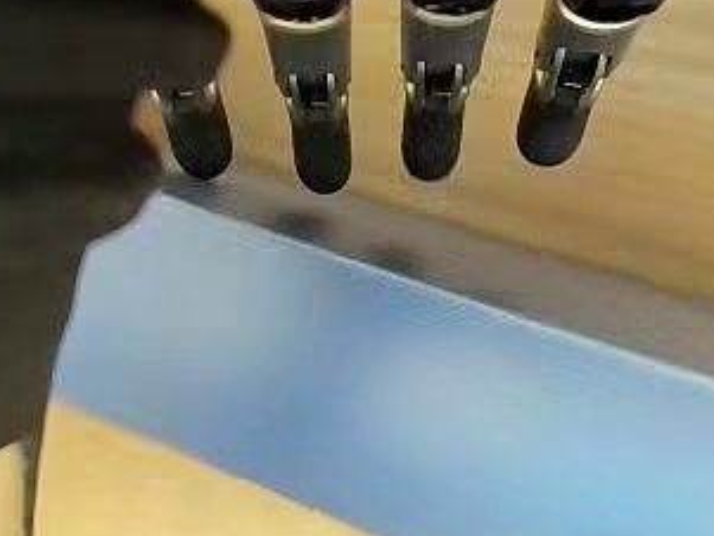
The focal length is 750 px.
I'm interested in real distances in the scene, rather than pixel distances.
1. The spot at (520, 480) and the spot at (442, 530): distance?
19 mm.
2. The spot at (708, 387) and the spot at (383, 300): distance?
59 mm.
3. The spot at (17, 115) and the spot at (69, 283): distance?
18 mm.
4. Is the separation between the spot at (520, 480) and the camera under 370 mm? Answer yes or no.
Yes.
5. For this image, determine the depth of the spot at (501, 387).
147 mm.
6. What's the range from the camera to the spot at (17, 115)?
48 mm.
7. Tell me whether the spot at (69, 283) is closer to the camera than the spot at (442, 530). Answer yes or no.
Yes.
